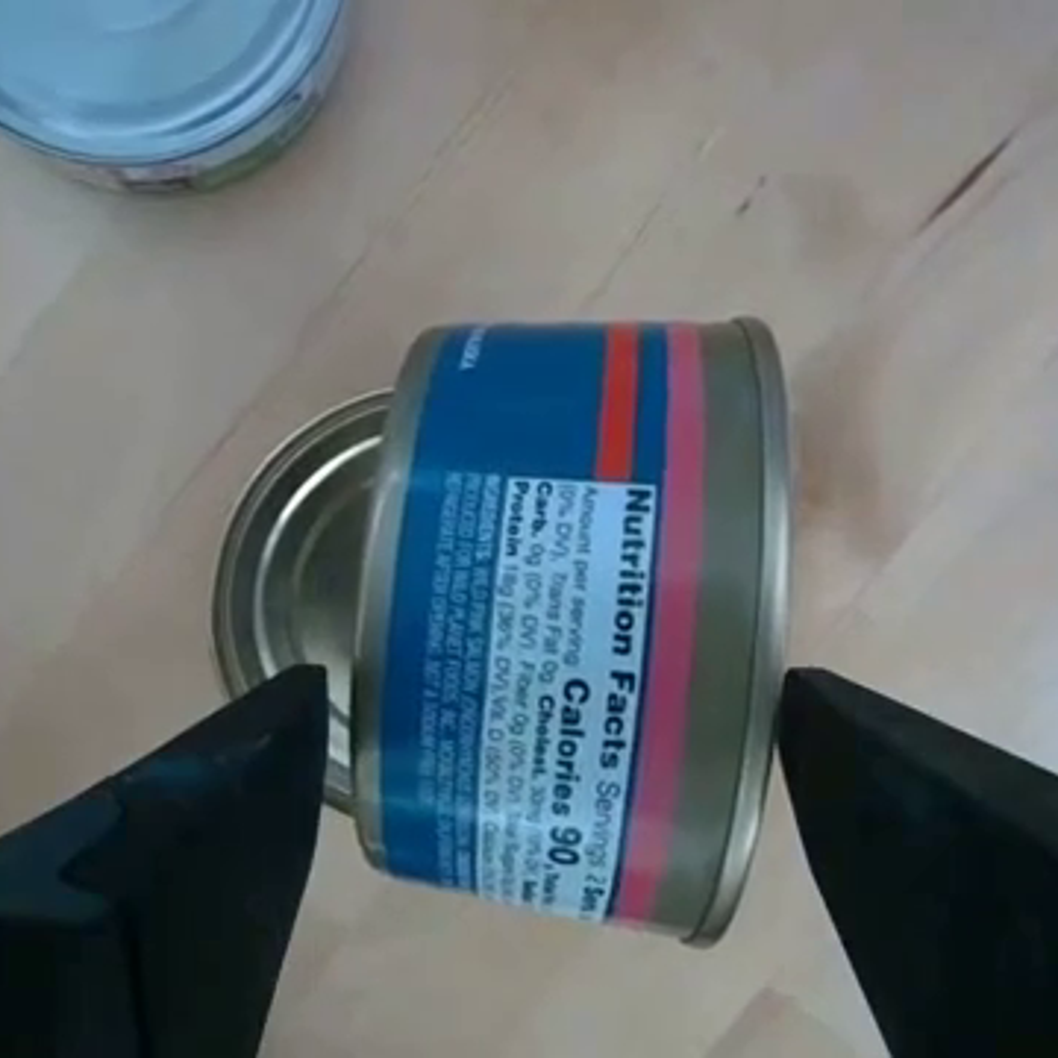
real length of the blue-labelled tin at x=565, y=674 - 7 cm
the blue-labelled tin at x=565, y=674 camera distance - 10 cm
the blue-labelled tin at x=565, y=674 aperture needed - 4 cm
